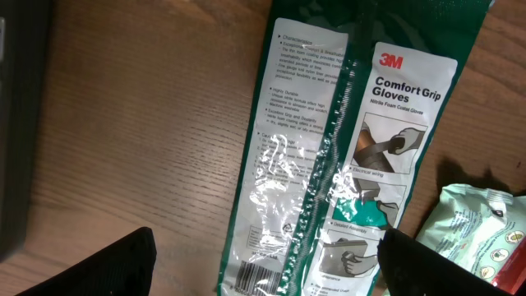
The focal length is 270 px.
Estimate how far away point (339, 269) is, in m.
0.217
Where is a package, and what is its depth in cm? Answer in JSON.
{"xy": [364, 57], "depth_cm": 17.8}
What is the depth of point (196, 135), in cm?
21.3
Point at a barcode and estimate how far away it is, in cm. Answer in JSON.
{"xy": [256, 279], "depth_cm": 22.8}
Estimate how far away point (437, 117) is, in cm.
19.1
